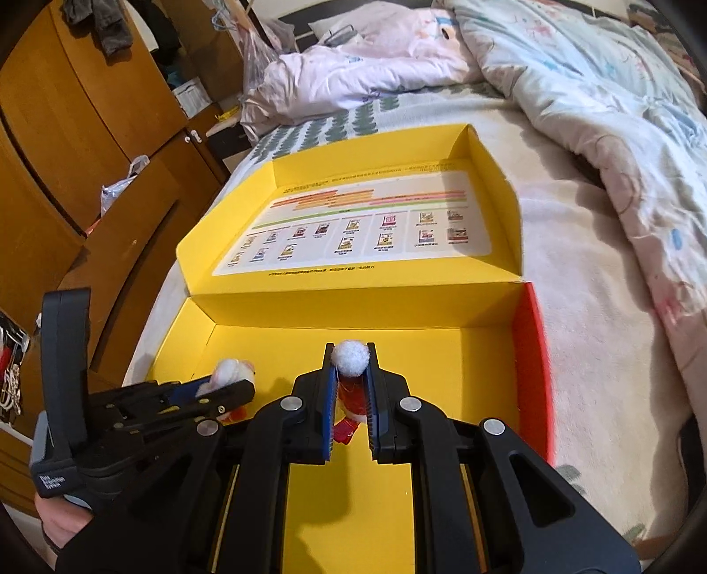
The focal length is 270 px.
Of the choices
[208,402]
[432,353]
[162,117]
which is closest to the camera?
[208,402]

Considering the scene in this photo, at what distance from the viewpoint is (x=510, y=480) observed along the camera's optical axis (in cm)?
4.2

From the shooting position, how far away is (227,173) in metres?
1.447

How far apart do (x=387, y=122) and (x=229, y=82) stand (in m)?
1.363

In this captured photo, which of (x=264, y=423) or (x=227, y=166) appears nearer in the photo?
(x=264, y=423)

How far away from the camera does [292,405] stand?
74 mm

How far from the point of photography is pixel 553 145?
0.992 feet

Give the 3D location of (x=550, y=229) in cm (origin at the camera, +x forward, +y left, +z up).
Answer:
(22.1, -20.7, 5.5)

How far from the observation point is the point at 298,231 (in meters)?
0.292

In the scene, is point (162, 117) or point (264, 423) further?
point (162, 117)

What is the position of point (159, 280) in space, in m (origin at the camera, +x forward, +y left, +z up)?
(0.907, 0.759, 0.013)

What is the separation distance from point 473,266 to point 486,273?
1.3 cm

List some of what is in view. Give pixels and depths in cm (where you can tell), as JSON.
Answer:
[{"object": "bunny clip", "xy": [230, 371], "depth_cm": 19.7}, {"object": "crumpled quilt", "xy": [597, 88]}, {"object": "white pompom", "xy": [350, 359], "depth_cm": 9.9}, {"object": "box", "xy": [530, 353], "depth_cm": 13.9}]

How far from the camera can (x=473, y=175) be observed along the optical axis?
0.937 ft

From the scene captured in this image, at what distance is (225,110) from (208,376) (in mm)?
1781

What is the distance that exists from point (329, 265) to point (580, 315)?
0.224m

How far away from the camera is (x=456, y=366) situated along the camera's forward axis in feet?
0.611

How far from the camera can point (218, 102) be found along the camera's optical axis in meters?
1.308
